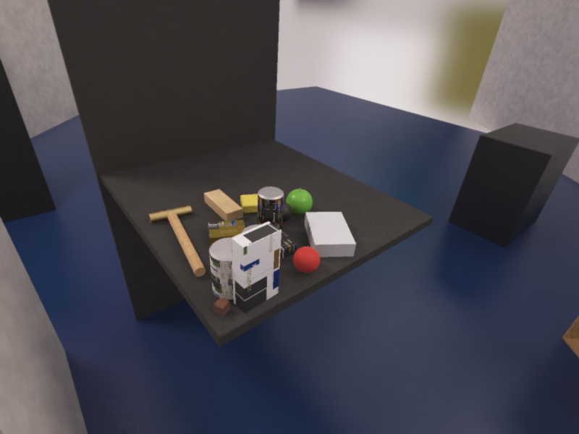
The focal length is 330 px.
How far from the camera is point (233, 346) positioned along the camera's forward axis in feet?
4.662

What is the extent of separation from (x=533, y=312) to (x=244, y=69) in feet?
6.011

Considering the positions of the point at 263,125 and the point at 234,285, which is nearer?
the point at 234,285

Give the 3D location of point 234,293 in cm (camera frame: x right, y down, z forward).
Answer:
(-11.0, 15.1, 65.1)

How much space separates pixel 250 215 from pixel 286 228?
0.403 feet

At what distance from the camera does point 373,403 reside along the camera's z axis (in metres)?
1.246

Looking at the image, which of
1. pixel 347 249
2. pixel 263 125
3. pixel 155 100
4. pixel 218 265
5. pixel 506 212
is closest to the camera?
pixel 218 265

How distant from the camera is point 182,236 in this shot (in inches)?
31.75

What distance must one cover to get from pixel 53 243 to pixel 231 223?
1.644 meters

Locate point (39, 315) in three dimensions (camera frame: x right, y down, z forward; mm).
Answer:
(-789, 312, 1039)

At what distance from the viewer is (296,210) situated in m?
0.943

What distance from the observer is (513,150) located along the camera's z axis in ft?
6.423

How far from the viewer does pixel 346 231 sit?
2.758ft

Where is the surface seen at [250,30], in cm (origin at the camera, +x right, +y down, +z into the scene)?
(-14.8, -69.8, 123.3)

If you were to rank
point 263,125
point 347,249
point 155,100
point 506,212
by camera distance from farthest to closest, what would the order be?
1. point 506,212
2. point 263,125
3. point 155,100
4. point 347,249

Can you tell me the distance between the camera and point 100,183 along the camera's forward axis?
113.8 cm

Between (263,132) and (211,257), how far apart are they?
0.969 meters

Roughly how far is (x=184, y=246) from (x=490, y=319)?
61.98 inches

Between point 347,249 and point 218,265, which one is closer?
point 218,265

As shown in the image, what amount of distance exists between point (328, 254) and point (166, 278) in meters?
0.974

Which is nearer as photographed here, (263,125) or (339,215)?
(339,215)

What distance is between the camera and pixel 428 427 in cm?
118.4

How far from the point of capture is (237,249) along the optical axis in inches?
22.75
